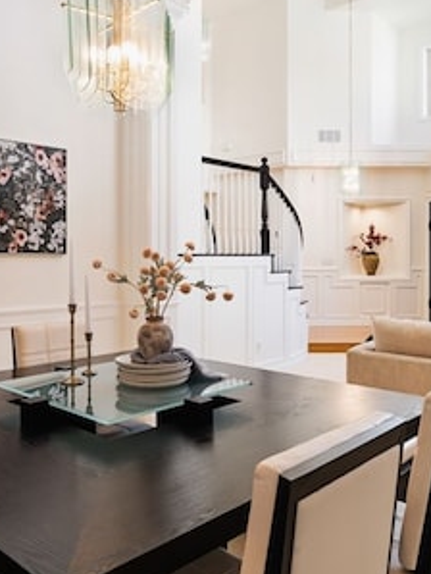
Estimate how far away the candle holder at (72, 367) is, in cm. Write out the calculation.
Edge pixels: (73, 301), (73, 386)
Real size ≈ 34.8 cm
Apparent size = 386 - 301 = 85 px
Focal length ≈ 570 px
Distance = focal length * real size / apparent size = 570 * 34.8 / 85 = 233.4 cm
